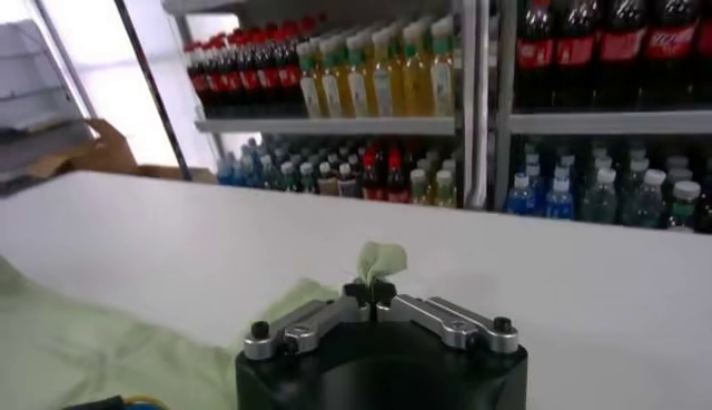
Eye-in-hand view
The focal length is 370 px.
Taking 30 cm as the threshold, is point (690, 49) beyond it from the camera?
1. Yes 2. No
1. Yes

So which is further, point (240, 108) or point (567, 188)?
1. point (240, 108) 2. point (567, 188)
1. point (240, 108)

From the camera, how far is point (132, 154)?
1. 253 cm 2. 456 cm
1. 253 cm

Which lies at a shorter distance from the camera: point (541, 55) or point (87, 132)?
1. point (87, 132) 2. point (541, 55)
2. point (541, 55)

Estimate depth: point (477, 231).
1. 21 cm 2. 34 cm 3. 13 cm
2. 34 cm

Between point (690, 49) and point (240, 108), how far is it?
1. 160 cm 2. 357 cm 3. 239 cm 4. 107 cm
4. 107 cm

